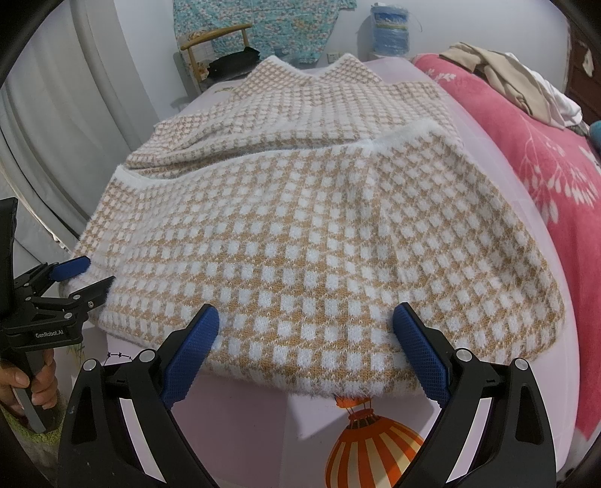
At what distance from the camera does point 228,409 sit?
10.1 cm

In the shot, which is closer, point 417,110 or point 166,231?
point 166,231

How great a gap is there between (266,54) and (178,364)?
1.82 m

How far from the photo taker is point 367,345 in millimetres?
96

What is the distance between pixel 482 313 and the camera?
0.09 m

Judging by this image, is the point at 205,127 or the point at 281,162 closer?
the point at 281,162

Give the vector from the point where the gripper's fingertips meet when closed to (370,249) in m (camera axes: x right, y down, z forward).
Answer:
(0.036, -0.035, 0.002)

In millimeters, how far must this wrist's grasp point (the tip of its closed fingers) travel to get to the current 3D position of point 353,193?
81

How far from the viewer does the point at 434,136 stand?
0.15 m

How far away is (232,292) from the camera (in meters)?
0.12

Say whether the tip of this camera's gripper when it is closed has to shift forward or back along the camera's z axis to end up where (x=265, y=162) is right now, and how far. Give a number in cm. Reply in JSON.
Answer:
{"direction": "forward", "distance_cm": 4.0}

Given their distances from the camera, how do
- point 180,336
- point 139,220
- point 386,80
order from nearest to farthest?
point 180,336 → point 139,220 → point 386,80

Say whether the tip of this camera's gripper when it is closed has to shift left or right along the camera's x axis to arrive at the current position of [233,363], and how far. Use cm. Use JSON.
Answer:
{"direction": "left", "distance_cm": 3.6}

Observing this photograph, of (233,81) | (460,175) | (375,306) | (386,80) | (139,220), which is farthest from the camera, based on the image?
(233,81)

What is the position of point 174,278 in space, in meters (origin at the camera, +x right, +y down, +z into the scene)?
(-0.080, 0.019, 0.123)

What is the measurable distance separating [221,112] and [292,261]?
27.9 centimetres

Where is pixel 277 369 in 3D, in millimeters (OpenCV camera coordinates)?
(-13, 55, 92)

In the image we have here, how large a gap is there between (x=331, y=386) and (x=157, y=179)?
255 millimetres

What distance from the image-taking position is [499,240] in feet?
0.34

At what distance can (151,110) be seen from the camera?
1067 millimetres

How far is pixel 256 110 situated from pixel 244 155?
9.2cm

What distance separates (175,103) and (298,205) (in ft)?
5.91

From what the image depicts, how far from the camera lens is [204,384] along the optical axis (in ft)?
0.36

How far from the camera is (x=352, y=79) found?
0.28 metres

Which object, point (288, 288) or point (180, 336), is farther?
point (288, 288)

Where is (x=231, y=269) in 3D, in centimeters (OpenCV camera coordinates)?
(-4.1, 1.2, 12.3)

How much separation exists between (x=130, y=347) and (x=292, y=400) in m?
0.13
